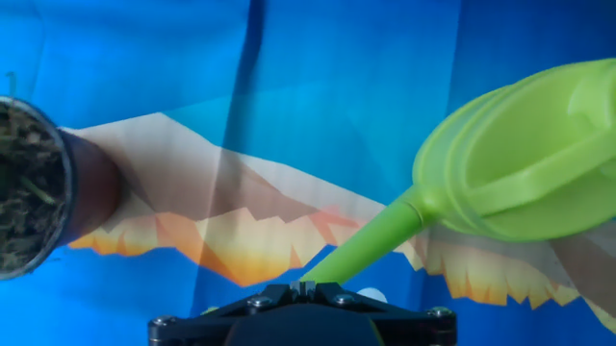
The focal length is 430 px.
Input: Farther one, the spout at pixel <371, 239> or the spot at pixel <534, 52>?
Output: The spot at pixel <534, 52> is farther.
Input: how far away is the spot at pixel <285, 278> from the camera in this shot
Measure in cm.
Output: I'd say 45.1 cm.
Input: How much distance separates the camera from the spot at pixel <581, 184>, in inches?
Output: Maybe 11.8 in.
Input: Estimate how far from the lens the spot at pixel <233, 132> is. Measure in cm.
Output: Depth: 45.6 cm.
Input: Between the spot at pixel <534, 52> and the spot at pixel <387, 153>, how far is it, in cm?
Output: approx 18.2 cm
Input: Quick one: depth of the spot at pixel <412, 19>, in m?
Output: Close to 0.453 m.
